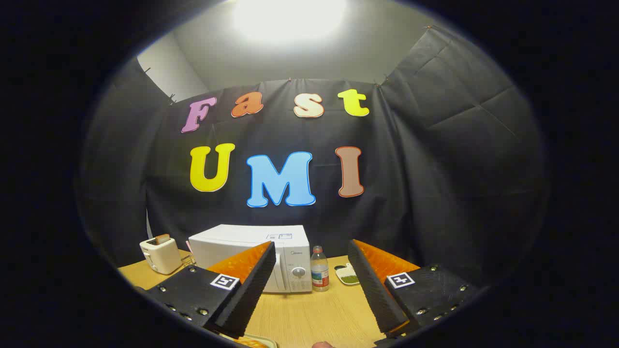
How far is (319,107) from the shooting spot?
85.8cm

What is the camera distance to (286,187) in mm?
764

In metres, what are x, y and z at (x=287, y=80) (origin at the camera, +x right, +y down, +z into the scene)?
(-0.189, -0.812, 0.898)

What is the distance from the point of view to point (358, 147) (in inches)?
32.34

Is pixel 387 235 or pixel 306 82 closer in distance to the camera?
pixel 387 235

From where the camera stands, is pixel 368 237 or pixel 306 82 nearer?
pixel 368 237

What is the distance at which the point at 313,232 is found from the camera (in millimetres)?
747

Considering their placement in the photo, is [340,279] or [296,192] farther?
[296,192]

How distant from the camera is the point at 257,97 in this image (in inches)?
33.92

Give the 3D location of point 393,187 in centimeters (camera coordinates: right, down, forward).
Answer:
(41.9, 4.4, 75.4)

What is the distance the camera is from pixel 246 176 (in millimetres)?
768

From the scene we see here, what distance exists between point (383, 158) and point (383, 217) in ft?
1.18

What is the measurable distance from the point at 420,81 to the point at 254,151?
1.01m

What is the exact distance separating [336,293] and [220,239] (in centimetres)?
42.9

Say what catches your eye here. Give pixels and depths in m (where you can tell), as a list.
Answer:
- white microwave (285, 249): 0.391 m
- wooden table (309, 316)
- clear bottle (319, 275)
- white toaster (160, 255)

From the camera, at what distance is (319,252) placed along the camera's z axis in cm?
43.5

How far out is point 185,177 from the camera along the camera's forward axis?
0.72m

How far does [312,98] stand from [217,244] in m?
0.99
